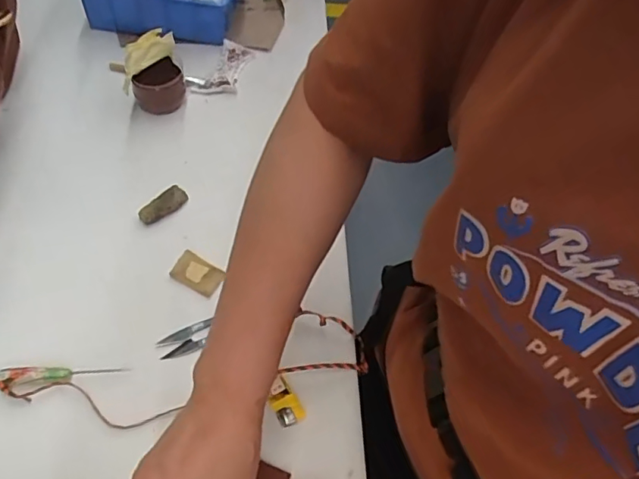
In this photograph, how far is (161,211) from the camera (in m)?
0.533

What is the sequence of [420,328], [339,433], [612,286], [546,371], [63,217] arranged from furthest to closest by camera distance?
[63,217] → [339,433] → [420,328] → [546,371] → [612,286]

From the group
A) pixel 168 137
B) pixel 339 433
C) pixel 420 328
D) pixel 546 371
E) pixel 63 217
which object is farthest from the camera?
pixel 168 137

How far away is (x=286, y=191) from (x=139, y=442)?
0.245 m

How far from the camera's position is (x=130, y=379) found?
0.441 metres

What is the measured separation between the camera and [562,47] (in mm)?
202

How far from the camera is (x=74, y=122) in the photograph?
598mm

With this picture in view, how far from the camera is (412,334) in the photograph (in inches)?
15.52

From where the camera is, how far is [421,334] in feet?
1.268

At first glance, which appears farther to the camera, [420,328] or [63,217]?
[63,217]

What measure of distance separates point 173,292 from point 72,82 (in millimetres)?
326

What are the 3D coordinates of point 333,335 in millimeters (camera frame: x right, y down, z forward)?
(13, 87, 486)

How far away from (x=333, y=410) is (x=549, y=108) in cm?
32.1

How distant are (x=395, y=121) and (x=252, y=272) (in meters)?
0.129

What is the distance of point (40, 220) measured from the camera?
19.93 inches

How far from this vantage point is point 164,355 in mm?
458

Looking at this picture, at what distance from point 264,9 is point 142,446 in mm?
608

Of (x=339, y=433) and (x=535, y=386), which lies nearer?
(x=535, y=386)

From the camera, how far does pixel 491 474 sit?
0.931 feet

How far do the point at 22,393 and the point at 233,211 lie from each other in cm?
25.7

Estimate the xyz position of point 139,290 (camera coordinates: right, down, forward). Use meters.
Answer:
(-0.171, 0.048, 0.491)

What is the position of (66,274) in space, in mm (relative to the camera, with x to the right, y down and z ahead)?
(-238, 33, 482)

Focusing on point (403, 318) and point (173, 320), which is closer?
point (403, 318)
